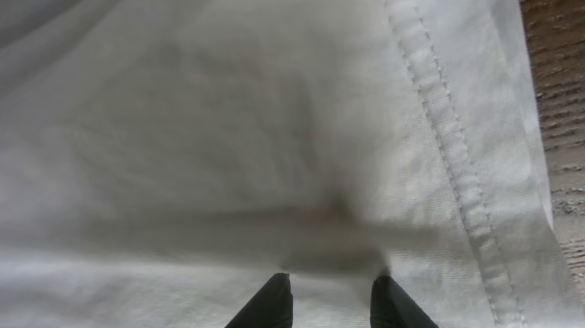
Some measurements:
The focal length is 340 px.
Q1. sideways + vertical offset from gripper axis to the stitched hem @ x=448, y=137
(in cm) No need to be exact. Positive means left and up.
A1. -3, 4

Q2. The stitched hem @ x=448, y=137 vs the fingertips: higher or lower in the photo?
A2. higher

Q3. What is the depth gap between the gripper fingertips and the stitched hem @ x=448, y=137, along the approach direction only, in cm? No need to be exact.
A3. 1

